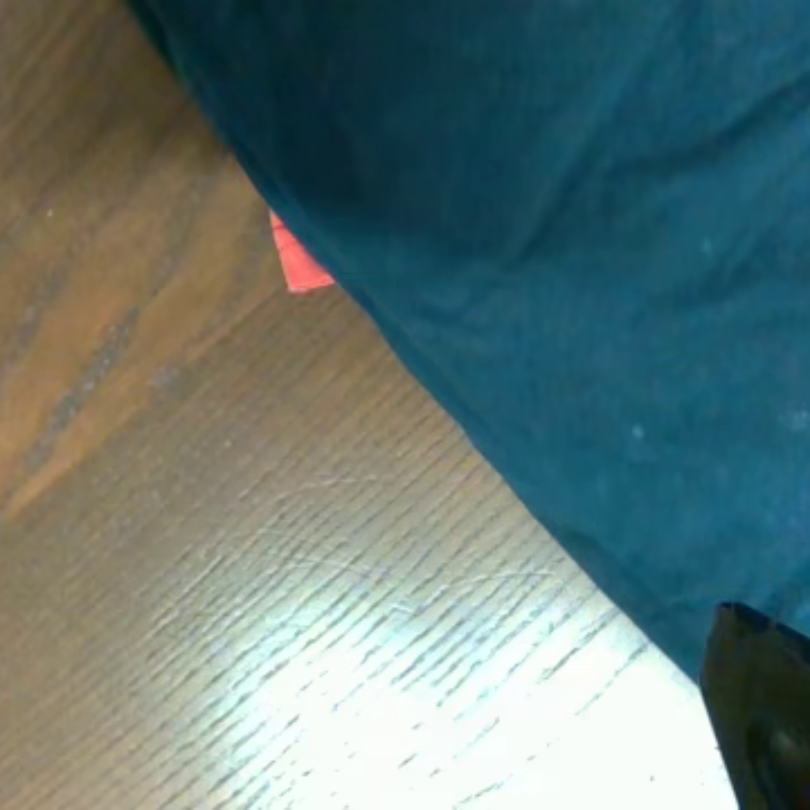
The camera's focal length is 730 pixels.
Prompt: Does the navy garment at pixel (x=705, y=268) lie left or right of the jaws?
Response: Right

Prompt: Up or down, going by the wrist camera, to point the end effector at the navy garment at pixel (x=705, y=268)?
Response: Up

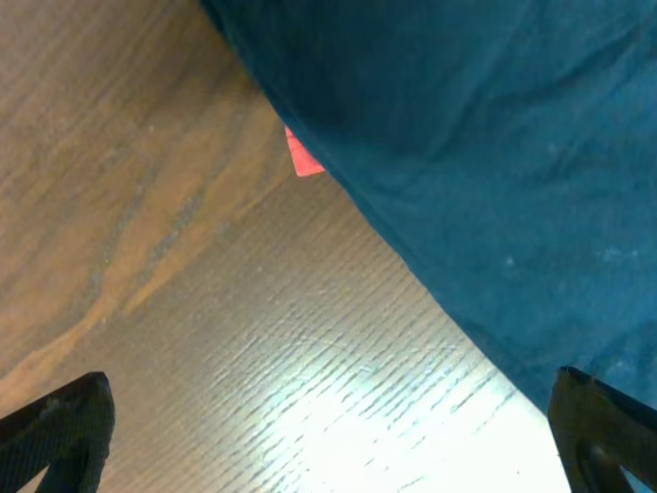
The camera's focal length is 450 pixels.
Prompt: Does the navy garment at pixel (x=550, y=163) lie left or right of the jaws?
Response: Right

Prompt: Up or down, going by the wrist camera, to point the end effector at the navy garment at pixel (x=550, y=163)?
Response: Up

